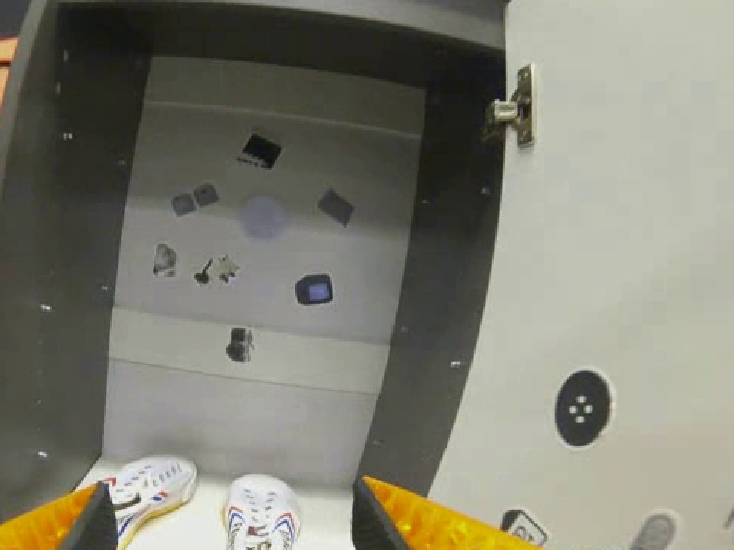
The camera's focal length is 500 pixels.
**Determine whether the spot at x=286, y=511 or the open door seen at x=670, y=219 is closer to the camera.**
open door seen at x=670, y=219

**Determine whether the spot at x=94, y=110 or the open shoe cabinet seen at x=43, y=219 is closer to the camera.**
open shoe cabinet seen at x=43, y=219

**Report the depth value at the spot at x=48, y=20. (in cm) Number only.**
25.7

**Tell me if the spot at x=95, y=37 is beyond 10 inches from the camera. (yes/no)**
yes

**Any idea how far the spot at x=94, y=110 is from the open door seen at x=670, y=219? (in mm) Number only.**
447

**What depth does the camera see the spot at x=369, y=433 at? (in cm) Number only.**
60.6

